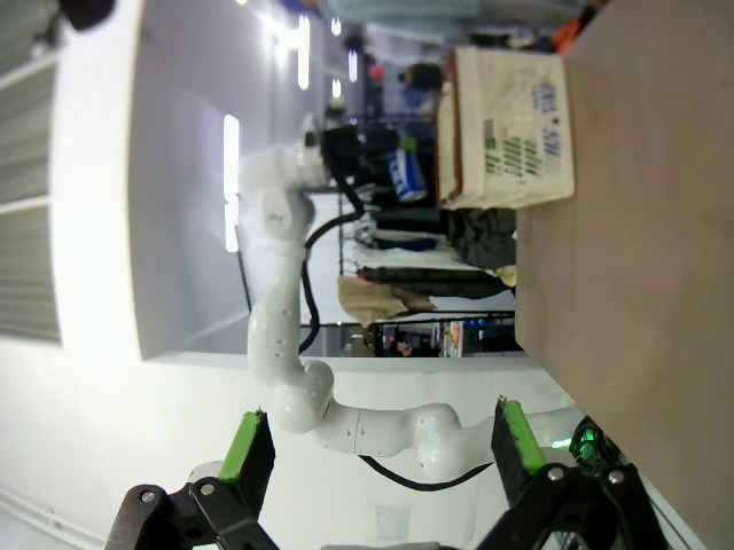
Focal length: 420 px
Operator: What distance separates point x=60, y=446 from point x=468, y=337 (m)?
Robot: About 2.99 metres apart.
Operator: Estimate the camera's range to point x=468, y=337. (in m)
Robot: Estimated at 3.26 metres.
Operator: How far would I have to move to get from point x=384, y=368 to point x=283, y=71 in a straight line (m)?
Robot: The distance is about 2.48 metres.
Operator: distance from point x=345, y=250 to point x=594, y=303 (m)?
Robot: Roughly 1.67 metres.
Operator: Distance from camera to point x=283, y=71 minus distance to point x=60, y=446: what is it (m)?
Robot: It's 1.25 metres deeper.
